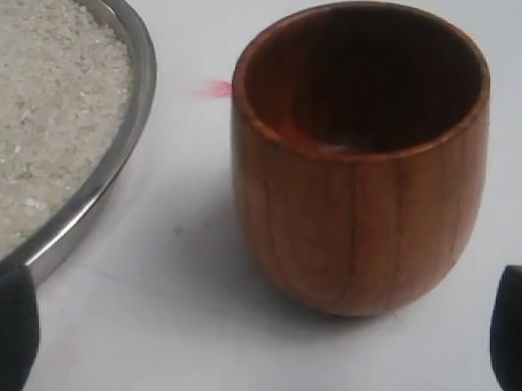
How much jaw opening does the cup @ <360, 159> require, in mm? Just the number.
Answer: 66
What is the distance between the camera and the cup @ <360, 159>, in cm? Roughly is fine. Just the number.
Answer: 12
